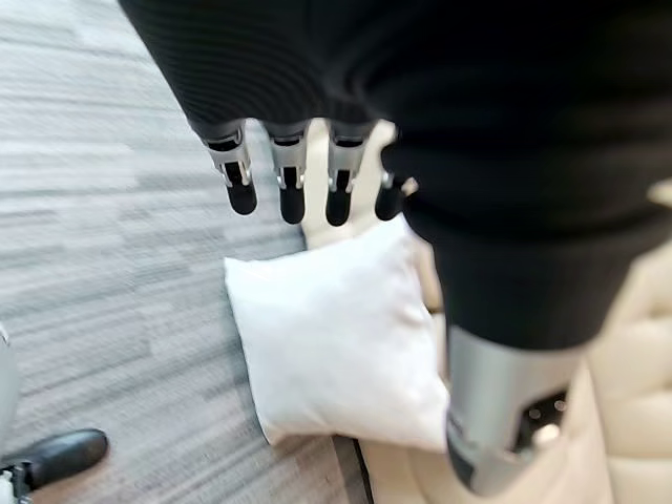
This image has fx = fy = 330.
What's the depth of the spot at <452, 261> in this frame?
Answer: 6.6 centimetres
Tell me if the spot at <205, 303> is nearer to the camera than 30 centimetres.
Answer: No
Say which is nearer to the lens: the spot at <163, 40> or the spot at <269, 420>.
Answer: The spot at <163, 40>
Would you say the spot at <338, 313> sits under 130 centimetres away from the camera?
Answer: Yes
Depth of the spot at <336, 301> from the viewer?
Answer: 54.6 centimetres
Can you measure the spot at <205, 303> to the spot at <163, 40>?
Answer: 59.7 centimetres
At what distance from the camera does the spot at <395, 95> appear?
Answer: 6.0 centimetres
If I drew a straight line from the spot at <452, 261> to the spot at <269, 420>, how long would it be?
Answer: 64.6 centimetres
